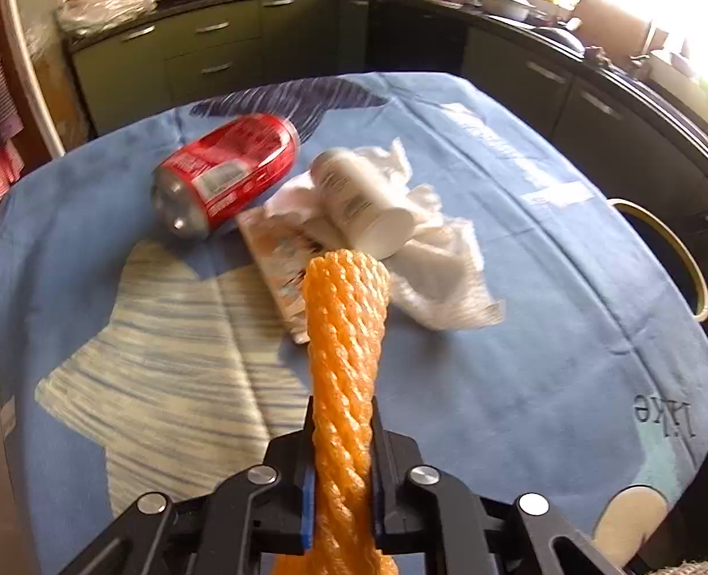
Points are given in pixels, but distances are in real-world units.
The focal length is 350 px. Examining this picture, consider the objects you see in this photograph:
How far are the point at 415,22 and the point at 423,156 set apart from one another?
111.4 cm

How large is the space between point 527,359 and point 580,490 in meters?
0.092

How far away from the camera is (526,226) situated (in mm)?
282

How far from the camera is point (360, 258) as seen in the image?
125 mm

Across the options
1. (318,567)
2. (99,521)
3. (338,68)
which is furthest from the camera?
(338,68)

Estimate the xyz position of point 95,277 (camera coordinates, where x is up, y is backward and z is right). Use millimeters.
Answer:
(13, -221, -199)

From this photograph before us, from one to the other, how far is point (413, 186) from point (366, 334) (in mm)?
223

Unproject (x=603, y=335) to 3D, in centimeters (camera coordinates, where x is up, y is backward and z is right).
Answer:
(-3.1, -21.9, 19.0)

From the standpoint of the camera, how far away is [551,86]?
0.723 meters

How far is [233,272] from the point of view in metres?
0.229

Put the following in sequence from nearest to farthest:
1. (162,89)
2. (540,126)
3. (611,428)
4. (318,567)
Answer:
1. (318,567)
2. (611,428)
3. (540,126)
4. (162,89)

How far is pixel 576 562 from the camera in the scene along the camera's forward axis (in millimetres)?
43

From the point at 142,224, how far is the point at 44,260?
111 millimetres

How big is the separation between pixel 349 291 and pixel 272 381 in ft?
0.323

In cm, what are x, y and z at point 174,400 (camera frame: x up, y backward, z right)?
(-6.2, -17.3, -10.1)

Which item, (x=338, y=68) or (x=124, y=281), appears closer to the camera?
(x=124, y=281)

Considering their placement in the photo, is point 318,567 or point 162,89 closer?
point 318,567

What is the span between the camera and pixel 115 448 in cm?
15.1

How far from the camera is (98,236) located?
9.74 inches

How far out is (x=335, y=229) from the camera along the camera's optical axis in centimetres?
22.7

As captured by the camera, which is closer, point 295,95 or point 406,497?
point 406,497

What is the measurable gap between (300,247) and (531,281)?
170mm

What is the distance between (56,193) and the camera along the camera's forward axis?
0.906 ft
